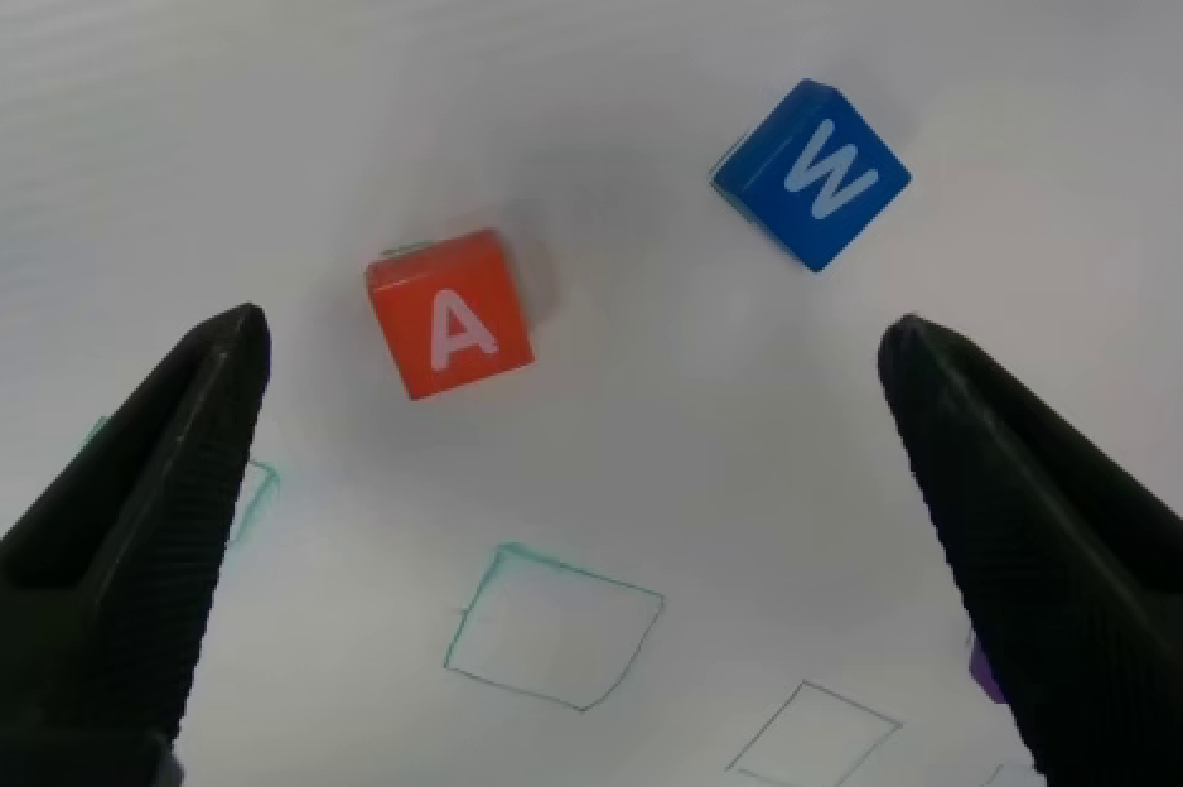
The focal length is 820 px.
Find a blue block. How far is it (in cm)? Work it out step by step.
Position in the image: (813, 172)
Edges: (763, 126), (865, 228)
Apparent size = √((865 − 763)² + (228 − 126)²) = 144 px
Actual size ≈ 3.3 cm
Distance = focal length × actual size ÷ apparent size = 820 × 3.3 ÷ 144 = 18.8 cm
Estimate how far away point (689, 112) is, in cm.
18.0
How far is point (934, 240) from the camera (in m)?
0.20
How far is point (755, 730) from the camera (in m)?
0.28
